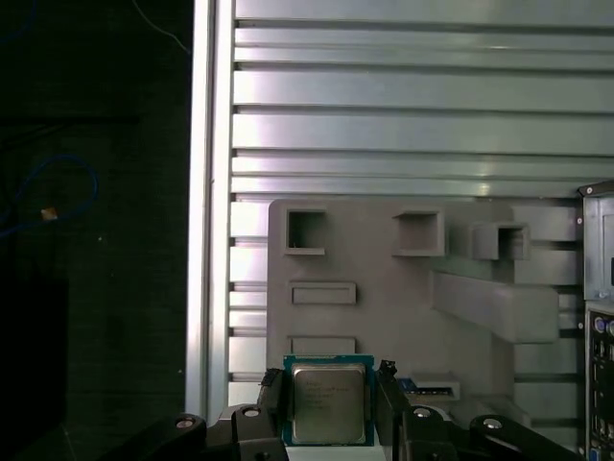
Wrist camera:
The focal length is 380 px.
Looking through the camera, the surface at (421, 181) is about 0.34 metres away.
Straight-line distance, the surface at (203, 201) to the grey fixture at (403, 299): 0.20 metres.
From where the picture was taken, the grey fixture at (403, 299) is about 0.33 metres away.
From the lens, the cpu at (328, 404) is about 0.15 metres away.
